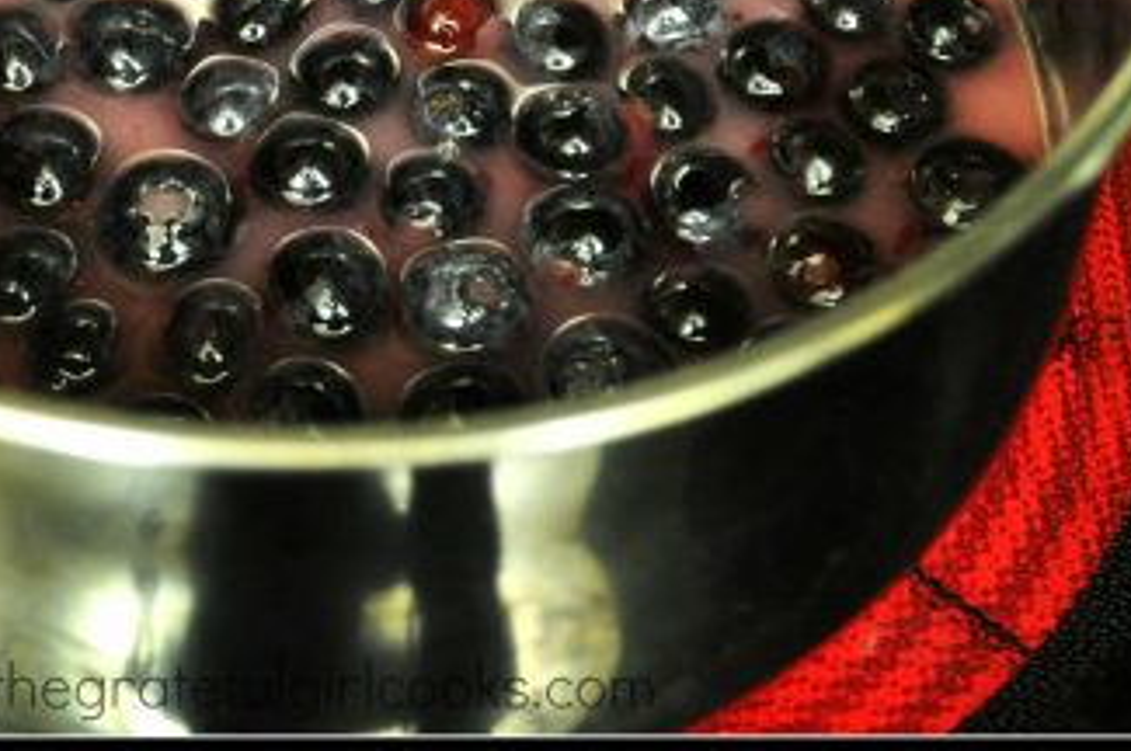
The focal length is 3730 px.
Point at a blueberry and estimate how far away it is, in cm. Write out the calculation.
Pixel: (464, 297)
Edges: (401, 286), (527, 307)
Size in pixels = √((527 − 401)² + (307 − 286)²) = 128 px
Real size ≈ 1.3 cm
Depth = focal length × real size / size in pixels = 3730 × 1.3 / 128 = 37.9 cm
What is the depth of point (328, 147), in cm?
39.7
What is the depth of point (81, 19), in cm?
41.1
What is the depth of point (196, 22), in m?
0.41
